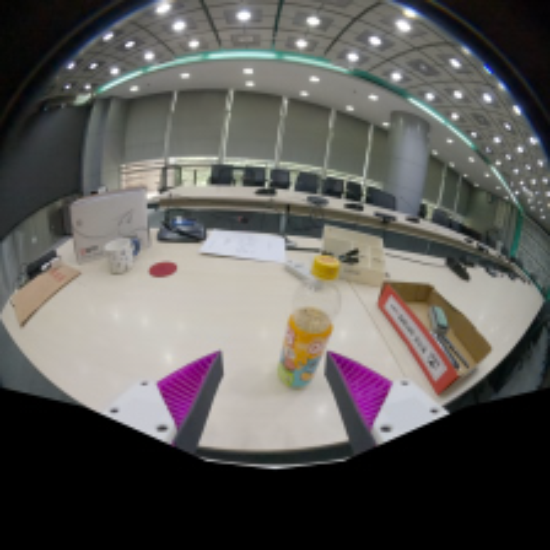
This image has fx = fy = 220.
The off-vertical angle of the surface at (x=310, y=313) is 5°.
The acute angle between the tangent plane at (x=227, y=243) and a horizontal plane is 3°.
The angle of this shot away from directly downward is 61°.
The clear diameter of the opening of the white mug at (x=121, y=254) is 8.6 cm.
